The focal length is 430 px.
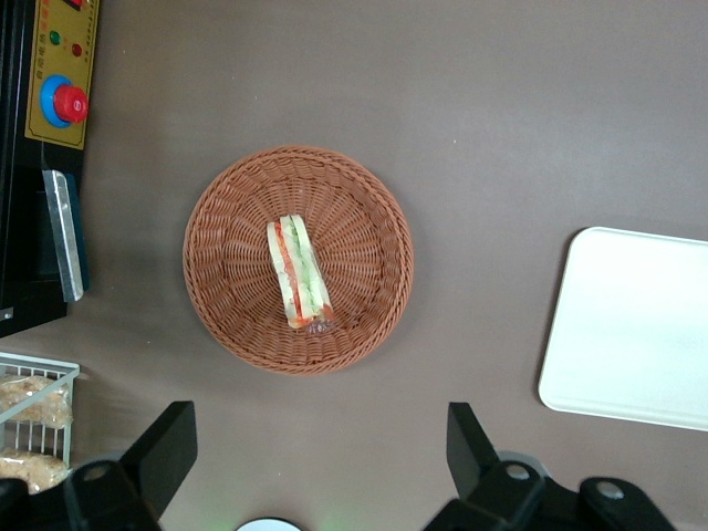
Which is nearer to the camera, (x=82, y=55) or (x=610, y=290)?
(x=82, y=55)

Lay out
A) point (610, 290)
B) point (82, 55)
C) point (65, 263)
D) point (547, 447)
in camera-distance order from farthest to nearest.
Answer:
point (547, 447)
point (610, 290)
point (82, 55)
point (65, 263)

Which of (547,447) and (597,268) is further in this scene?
(547,447)

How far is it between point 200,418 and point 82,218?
33.5 cm

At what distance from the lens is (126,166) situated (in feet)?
1.911

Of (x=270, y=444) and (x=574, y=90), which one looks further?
(x=270, y=444)

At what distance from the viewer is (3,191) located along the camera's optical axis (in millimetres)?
448

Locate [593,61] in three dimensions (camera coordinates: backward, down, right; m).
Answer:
(-0.539, -0.266, 0.299)

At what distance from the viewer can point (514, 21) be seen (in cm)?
53.5

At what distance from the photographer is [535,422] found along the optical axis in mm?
624

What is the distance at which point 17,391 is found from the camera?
1.995 ft

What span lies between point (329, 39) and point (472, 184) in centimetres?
26.3

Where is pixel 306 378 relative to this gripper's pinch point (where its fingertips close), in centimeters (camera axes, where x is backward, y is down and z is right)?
(-46.3, 10.5, -6.1)

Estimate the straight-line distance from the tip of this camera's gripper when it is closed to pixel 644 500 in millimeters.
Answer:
103

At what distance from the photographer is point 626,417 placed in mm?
615

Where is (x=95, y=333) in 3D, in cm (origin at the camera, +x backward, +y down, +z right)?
(-62.6, 9.1, -38.4)

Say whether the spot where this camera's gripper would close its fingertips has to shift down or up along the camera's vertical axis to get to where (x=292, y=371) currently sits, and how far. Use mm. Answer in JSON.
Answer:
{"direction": "down", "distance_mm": 79}

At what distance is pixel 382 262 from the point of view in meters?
0.575

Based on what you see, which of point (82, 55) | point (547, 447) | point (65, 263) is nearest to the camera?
point (65, 263)

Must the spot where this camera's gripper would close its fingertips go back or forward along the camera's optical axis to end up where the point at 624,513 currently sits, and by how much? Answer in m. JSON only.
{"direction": "back", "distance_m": 0.075}

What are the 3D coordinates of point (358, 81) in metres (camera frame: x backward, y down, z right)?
(-0.553, -0.246, 0.003)

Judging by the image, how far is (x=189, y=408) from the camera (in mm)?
145

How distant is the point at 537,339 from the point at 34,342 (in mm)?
732

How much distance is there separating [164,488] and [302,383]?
0.515 metres

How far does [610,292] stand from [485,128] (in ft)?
0.925

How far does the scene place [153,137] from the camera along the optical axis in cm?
57.5

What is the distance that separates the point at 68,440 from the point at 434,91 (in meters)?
0.734
